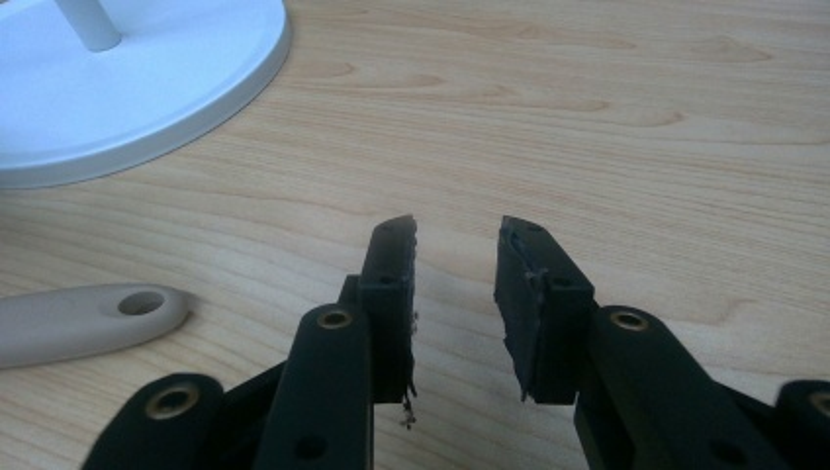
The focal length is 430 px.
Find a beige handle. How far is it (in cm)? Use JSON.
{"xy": [67, 324], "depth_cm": 13.1}
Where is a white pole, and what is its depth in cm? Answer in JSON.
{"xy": [104, 38], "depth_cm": 23.7}
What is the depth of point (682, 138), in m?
0.190
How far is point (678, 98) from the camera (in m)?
0.206
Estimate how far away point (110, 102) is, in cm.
21.0
